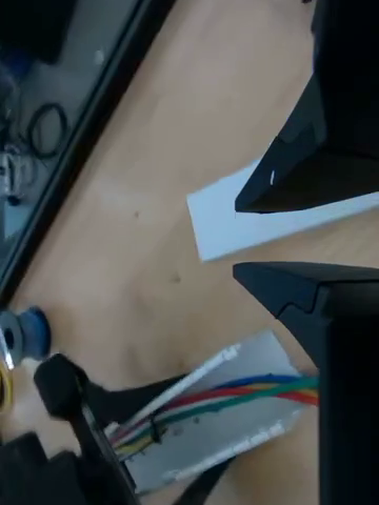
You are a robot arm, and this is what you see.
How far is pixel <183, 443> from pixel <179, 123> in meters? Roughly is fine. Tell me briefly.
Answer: About 0.26 m, straight-line.
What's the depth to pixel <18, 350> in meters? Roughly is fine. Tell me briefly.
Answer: Roughly 0.38 m.
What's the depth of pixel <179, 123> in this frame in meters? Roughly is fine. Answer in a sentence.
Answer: That's 0.28 m.
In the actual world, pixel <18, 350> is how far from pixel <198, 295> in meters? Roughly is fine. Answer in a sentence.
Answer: My estimate is 0.25 m.
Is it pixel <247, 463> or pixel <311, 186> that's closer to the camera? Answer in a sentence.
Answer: That's pixel <311, 186>.
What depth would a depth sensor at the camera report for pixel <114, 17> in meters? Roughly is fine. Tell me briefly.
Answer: Roughly 0.37 m from the viewpoint.
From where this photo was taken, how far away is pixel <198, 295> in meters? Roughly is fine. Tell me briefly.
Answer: Looks like 0.27 m.
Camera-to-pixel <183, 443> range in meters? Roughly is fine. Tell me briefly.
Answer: 0.27 m.
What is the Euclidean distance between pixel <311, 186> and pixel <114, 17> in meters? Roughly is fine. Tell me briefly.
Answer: Close to 0.39 m.
